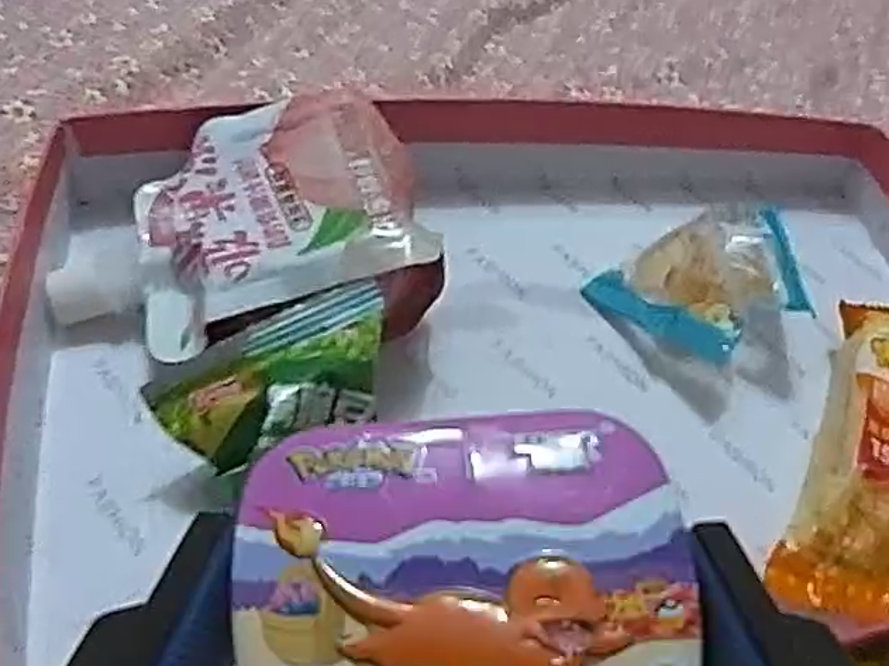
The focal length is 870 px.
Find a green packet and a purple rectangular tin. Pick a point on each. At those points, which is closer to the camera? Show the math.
Green packet: at (299, 369), depth ~ 17.7 cm
Purple rectangular tin: at (464, 592), depth ~ 10.0 cm
Comparison: 10.0 < 17.7
Answer: purple rectangular tin
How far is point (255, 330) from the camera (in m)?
0.188
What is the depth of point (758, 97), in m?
0.371
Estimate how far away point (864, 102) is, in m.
0.395
